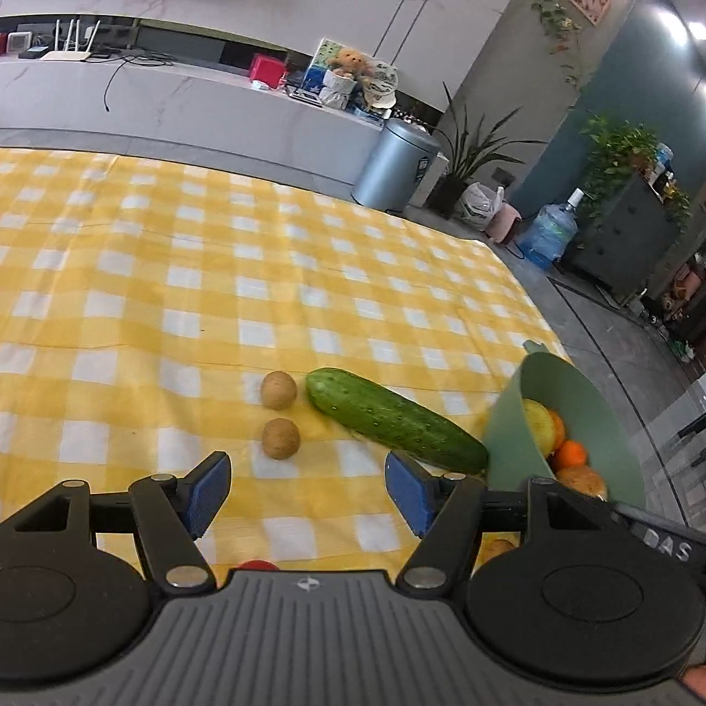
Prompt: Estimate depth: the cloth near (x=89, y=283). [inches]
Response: 11.2 in.

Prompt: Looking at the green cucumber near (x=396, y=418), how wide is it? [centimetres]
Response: 3.8 cm.

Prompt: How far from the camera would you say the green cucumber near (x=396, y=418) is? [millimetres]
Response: 279 mm.

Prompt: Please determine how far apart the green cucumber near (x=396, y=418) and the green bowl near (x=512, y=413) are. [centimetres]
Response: 9.2 cm.

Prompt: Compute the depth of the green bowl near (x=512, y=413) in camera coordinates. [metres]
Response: 0.277 m.

